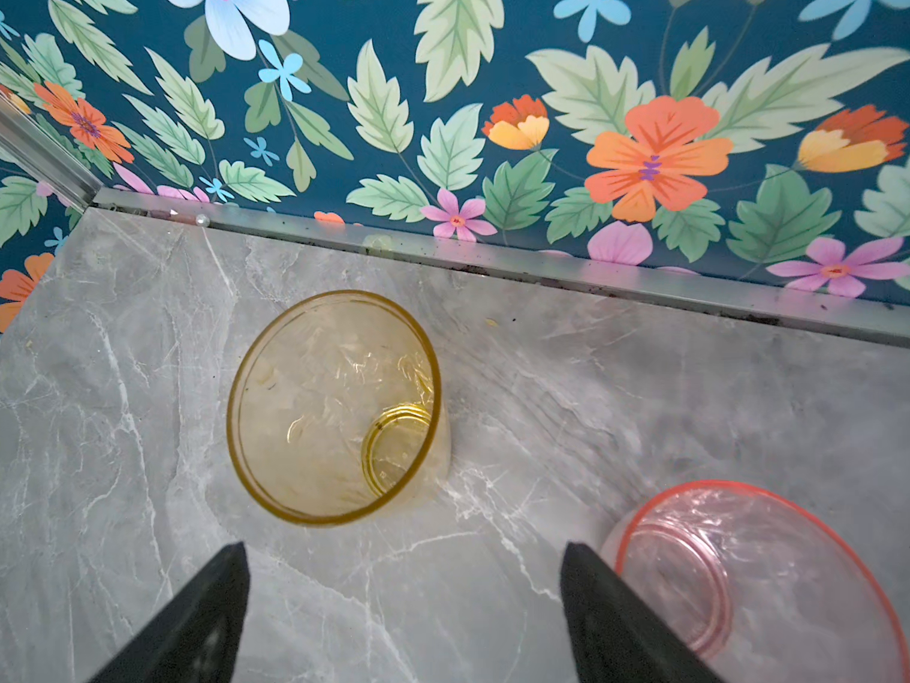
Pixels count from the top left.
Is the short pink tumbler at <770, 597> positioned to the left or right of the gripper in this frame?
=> Right
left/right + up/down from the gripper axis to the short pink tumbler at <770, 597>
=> 7.5in to the right / 4.7in down
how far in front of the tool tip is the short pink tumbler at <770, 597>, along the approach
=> About 2.5in
